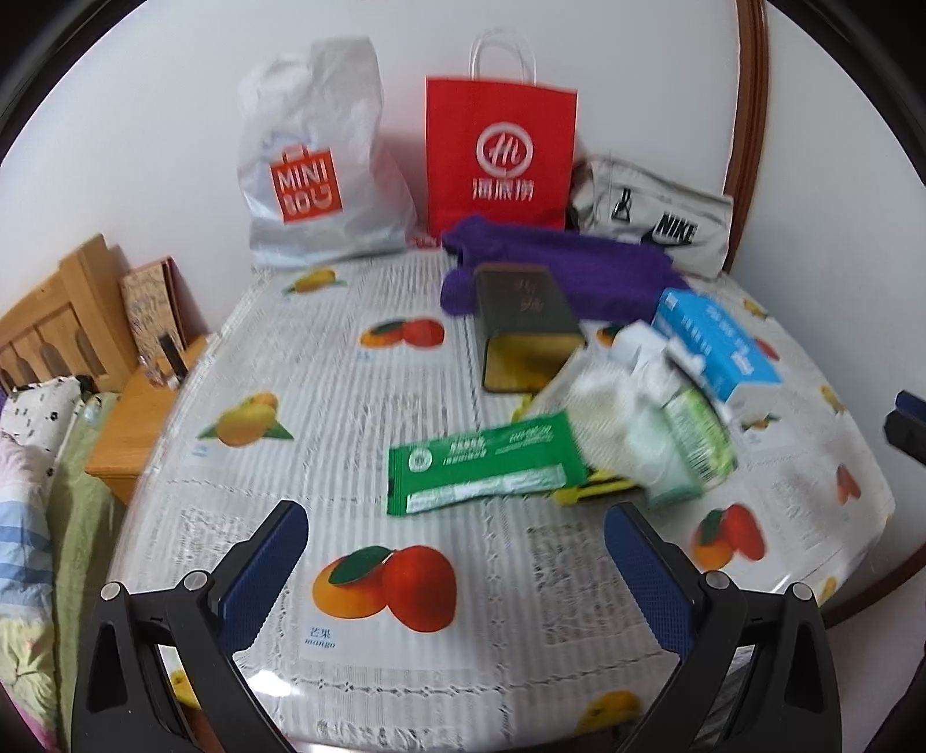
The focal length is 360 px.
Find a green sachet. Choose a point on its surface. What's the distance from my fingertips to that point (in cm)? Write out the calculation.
Where the fingertips would meet: pixel (456, 495), depth ≈ 13.1 cm
Green sachet: pixel (528, 456), depth ≈ 21.9 cm
Forward = object depth - fingertip depth = 21.9 - 13.1 = 8.8 cm
Right of the fingertips ≈ 4.5 cm
Down from the fingertips ≈ -0.1 cm
Straight-line distance = sqrt(forward^2 + right^2 + down^2) = sqrt(8.8^2 + 4.5^2 + (-0.1)^2) = 9.9 cm
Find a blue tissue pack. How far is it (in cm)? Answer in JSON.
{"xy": [741, 377], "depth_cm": 24.0}
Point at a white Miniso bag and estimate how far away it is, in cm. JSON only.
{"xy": [323, 189], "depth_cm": 36.3}
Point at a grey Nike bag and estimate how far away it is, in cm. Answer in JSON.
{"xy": [618, 200], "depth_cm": 47.9}
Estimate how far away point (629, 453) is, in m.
0.209
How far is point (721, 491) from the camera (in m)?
0.224
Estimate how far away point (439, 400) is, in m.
0.288
